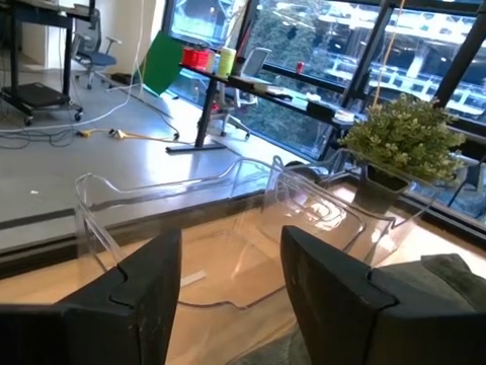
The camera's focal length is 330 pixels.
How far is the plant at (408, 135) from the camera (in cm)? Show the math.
Actual span: about 13.1 cm
Edges: (391, 172), (425, 102)
Span in pixels = sqrt((425 - 391)^2 + (172 - 102)^2) = 78 px
Depth = focal length * actual span / span in pixels = 330 * 13.1 / 78 = 55.4 cm
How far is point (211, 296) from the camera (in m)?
0.340
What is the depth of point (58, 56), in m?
4.193
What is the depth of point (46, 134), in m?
2.755
